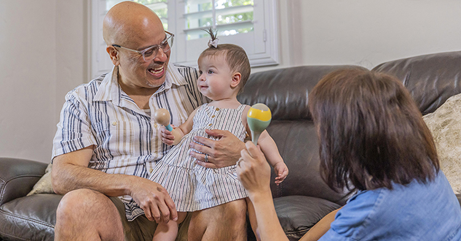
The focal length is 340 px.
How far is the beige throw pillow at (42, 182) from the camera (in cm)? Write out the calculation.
Edges: (51, 163), (27, 196)
Actual span ~ 21.8 cm
Span in pixels = sqrt((51 - 27)**2 + (196 - 163)**2) = 41 px
Distance from the camera = focal length * actual span / span in pixels = 340 * 21.8 / 41 = 180.8 cm
